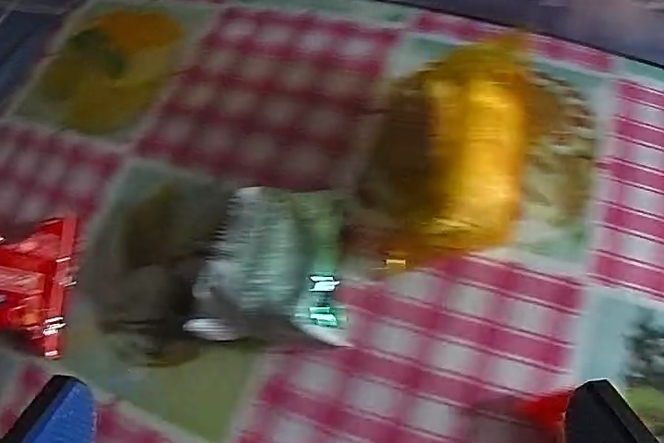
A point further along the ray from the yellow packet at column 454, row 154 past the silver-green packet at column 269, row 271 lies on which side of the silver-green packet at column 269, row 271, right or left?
left
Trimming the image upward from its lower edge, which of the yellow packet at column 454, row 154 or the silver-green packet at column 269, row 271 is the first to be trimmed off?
the silver-green packet
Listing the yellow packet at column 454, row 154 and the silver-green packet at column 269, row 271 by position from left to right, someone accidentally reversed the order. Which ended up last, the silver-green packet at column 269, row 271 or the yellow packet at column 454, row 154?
the silver-green packet
